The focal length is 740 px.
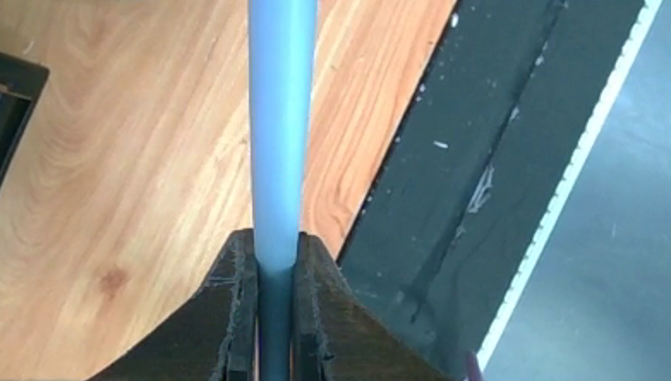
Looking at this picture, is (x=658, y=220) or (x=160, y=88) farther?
(x=658, y=220)

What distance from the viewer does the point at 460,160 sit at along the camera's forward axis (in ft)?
1.459

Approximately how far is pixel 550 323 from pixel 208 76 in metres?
0.283

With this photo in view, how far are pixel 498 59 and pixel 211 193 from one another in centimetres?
18.4

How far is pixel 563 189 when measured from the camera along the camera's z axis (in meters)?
0.479

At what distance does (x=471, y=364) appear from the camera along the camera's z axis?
482 mm

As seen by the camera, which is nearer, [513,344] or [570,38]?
[570,38]

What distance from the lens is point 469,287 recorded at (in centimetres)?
46.9

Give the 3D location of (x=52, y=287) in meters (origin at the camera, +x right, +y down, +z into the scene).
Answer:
(-0.145, 0.049, 0.371)

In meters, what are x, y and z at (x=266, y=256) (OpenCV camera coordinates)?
(-0.011, 0.011, 0.120)

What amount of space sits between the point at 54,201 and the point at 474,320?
0.265 meters

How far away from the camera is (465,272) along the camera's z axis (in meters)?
0.465

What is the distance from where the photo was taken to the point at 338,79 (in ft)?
1.327

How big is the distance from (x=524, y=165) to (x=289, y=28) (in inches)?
14.84

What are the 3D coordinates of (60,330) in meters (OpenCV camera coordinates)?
(-0.143, 0.072, 0.378)

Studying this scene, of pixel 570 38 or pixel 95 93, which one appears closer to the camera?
pixel 95 93

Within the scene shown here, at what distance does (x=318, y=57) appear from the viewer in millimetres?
397

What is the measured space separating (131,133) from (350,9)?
0.134 meters

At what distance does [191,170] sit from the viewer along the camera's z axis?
1.263 ft

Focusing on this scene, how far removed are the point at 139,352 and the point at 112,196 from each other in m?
0.300

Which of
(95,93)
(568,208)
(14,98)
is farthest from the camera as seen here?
(568,208)

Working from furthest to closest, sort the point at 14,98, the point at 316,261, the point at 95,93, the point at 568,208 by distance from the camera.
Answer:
1. the point at 568,208
2. the point at 95,93
3. the point at 14,98
4. the point at 316,261

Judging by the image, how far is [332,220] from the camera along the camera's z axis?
42.5cm
